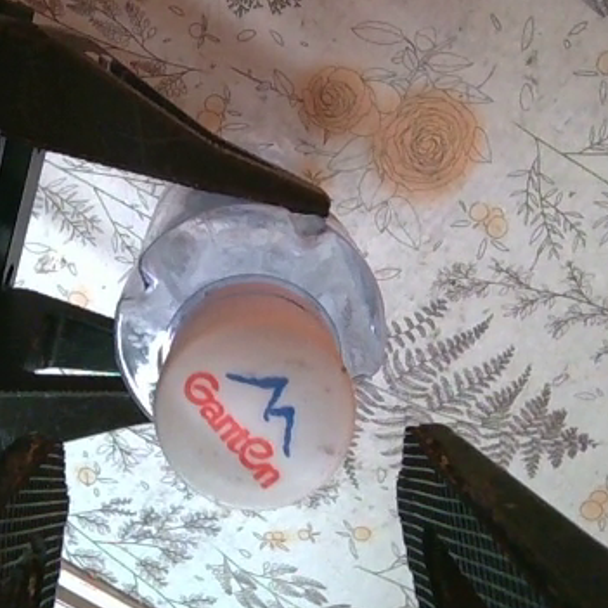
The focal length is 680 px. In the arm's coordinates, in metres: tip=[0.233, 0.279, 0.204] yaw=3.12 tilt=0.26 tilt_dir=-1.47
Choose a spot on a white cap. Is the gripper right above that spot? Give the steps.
White cap: at (253, 411)
Going straight down, the gripper lands at: (235, 446)
Offset right in the image ≈ 0.003 m
Offset up in the image ≈ 0.006 m
Image right, in the arm's axes = (cos(yaw), sin(yaw)) = (cos(3.12), sin(3.12)) = (-1.000, 0.022)
Image up, in the arm's axes = (-sin(yaw), cos(yaw)) = (-0.022, -1.000)
Move = offset right · image right + offset up · image up = 0.003 · (-1.000, 0.022) + 0.006 · (-0.022, -1.000) = (-0.003, -0.006) m
Target = tip + move = (0.233, 0.279) + (-0.003, -0.006) = (0.230, 0.273) m
Length of the move = √((-0.003)² + (-0.006)²) = 0.007 m
Lined up (within 0.02 m)? 0.007 < 0.02, so yes
